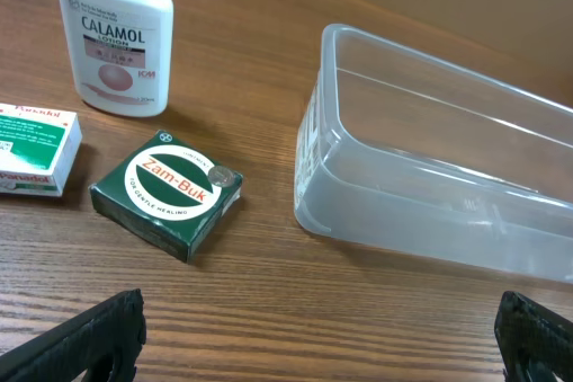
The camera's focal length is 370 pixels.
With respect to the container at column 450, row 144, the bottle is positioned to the left in the frame.
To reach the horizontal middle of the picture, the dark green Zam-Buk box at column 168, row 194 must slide right.
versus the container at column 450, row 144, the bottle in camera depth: closer
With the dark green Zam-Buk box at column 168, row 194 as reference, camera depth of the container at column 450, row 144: farther.
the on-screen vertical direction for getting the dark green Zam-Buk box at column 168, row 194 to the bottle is up
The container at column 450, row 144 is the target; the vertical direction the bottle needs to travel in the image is down.
